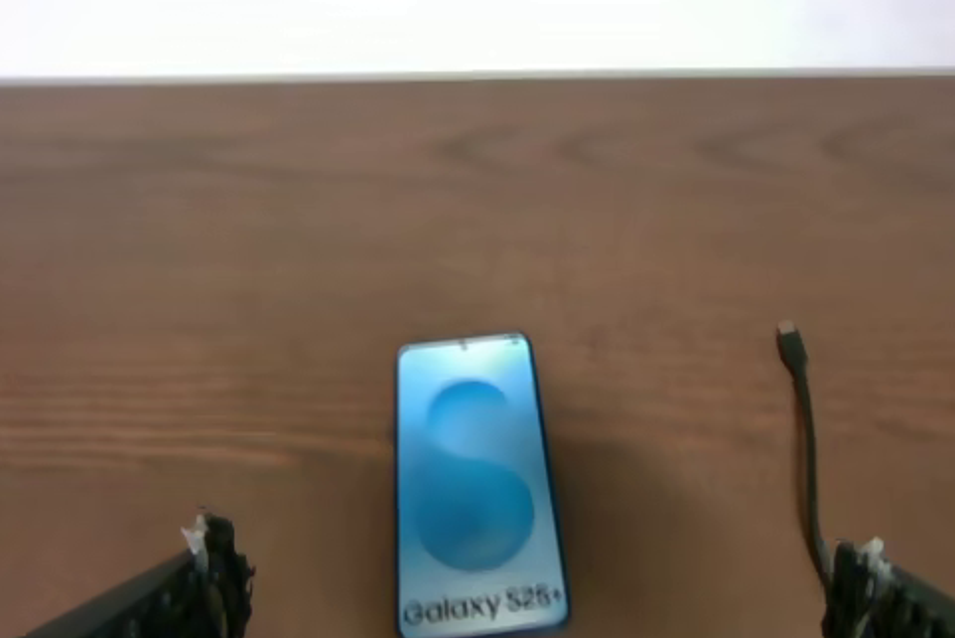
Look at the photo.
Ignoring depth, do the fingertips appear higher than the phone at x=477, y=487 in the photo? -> nope
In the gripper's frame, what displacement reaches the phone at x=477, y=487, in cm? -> left 3.0 cm / down 11.8 cm / forward 17.8 cm
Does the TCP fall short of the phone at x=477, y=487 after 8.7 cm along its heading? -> yep
